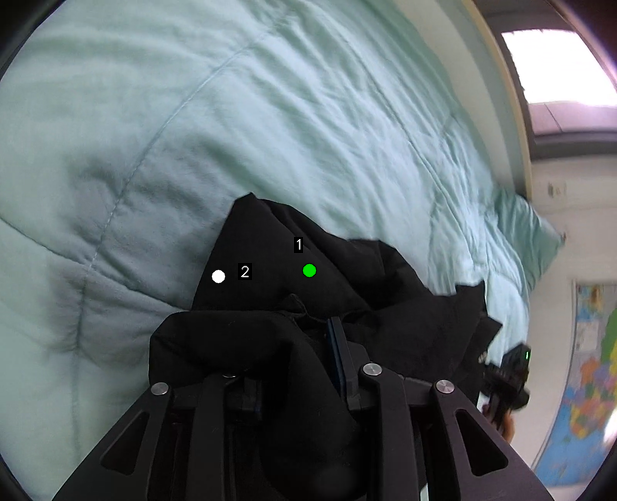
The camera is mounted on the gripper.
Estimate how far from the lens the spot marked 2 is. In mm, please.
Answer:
Estimated at 121 mm.
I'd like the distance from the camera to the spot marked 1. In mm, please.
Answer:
Looks like 140 mm.
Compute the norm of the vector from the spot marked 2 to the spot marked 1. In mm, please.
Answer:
Estimated: 52 mm.
